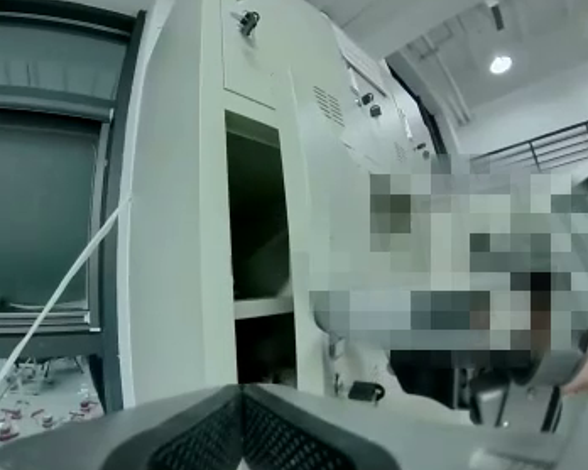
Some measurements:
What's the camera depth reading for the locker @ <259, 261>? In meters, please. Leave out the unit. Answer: 0.628
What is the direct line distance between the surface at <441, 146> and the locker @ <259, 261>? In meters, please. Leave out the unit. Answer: 5.972
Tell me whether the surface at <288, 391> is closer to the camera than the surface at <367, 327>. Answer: Yep.
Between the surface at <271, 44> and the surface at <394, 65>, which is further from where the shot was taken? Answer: surface at <394, 65>
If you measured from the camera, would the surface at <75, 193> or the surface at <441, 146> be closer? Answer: surface at <75, 193>
